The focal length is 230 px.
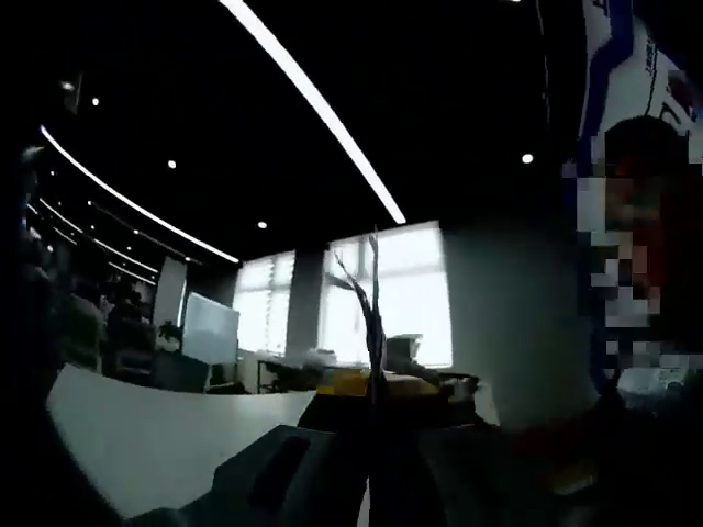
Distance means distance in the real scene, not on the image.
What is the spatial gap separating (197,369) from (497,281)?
2.732 m

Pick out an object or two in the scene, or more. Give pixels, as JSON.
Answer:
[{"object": "papers", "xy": [371, 313]}]

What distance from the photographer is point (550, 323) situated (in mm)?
1830

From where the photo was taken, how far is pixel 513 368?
6.143ft

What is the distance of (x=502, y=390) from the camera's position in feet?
6.004

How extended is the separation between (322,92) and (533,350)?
2.930 metres

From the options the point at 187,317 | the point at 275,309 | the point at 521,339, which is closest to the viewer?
the point at 187,317

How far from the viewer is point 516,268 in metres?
2.229

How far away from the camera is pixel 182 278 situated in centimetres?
423.8

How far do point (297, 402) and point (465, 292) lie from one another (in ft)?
6.723

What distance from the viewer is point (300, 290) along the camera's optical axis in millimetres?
3409

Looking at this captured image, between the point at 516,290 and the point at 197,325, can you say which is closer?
the point at 197,325

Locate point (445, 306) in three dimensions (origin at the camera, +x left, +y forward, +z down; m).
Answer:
(-0.815, 2.473, 0.478)

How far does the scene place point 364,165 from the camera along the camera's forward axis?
193.1 cm

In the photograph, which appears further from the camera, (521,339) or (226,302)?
(226,302)

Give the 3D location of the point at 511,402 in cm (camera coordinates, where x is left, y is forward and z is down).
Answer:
(-141.2, 172.8, 140.7)

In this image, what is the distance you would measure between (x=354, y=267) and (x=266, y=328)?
1875mm

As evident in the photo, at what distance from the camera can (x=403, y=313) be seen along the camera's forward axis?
2660mm
